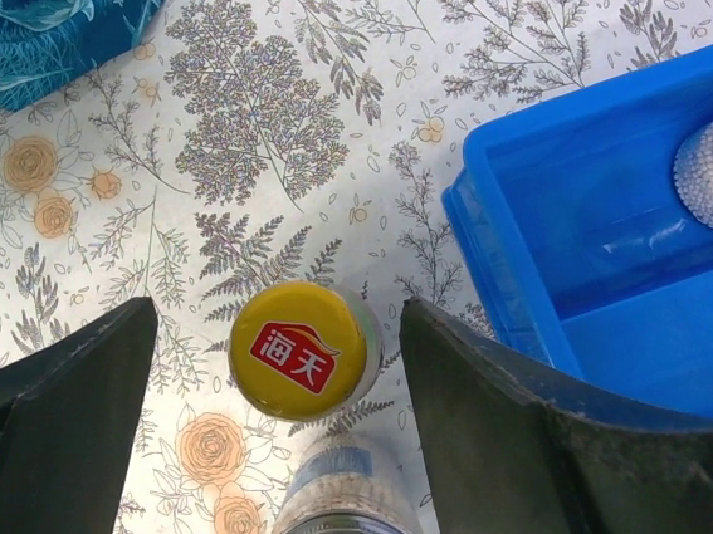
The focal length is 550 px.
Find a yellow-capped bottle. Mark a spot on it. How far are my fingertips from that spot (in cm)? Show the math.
Where the fingertips would meet: pixel (275, 305), depth ≈ 14.9 cm
Yellow-capped bottle: pixel (304, 339), depth ≈ 12.5 cm
Forward = object depth - fingertip depth = 12.5 - 14.9 = -2.4 cm
Right of the fingertips ≈ 0.7 cm
Down from the fingertips ≈ 0.5 cm
Total distance = √(forward² + right² + down²) = √((-2.4)² + 0.7² + 0.5²) = 2.5 cm
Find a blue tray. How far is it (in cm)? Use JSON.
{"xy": [652, 304], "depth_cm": 28.8}
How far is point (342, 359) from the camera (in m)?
0.12
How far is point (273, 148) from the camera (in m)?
0.34
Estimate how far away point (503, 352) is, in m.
0.10
